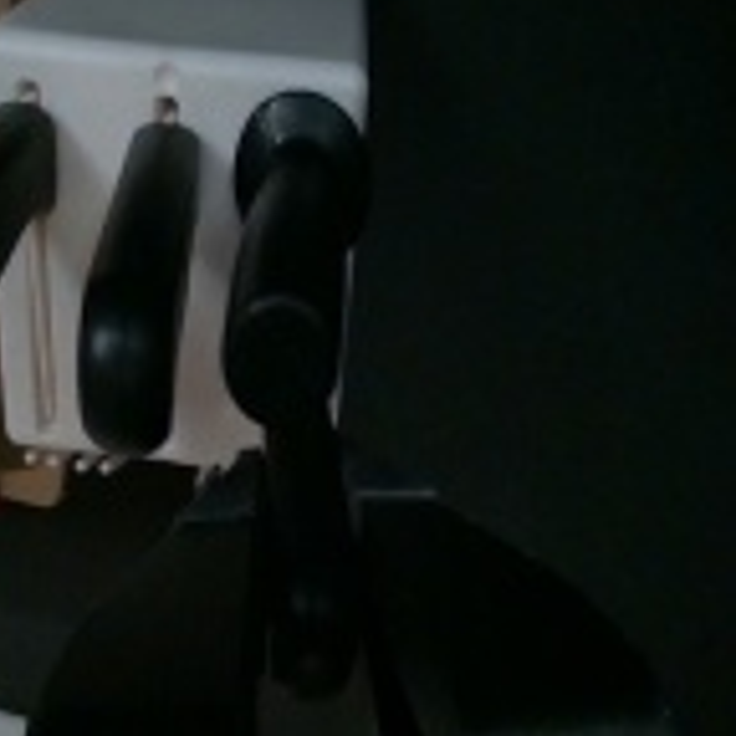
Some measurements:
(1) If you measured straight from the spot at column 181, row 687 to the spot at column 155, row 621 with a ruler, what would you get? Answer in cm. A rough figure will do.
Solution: Estimated: 1 centimeter.
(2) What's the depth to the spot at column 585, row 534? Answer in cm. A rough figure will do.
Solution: The camera is 27 centimeters from the spot at column 585, row 534.
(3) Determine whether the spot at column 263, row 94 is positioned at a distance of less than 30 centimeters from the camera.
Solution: yes
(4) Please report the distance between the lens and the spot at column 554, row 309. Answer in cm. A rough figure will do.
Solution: 28 centimeters.
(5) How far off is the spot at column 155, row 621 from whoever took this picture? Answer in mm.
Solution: Maybe 85 millimeters.
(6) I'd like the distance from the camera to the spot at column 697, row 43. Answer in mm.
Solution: It's about 286 millimeters away.
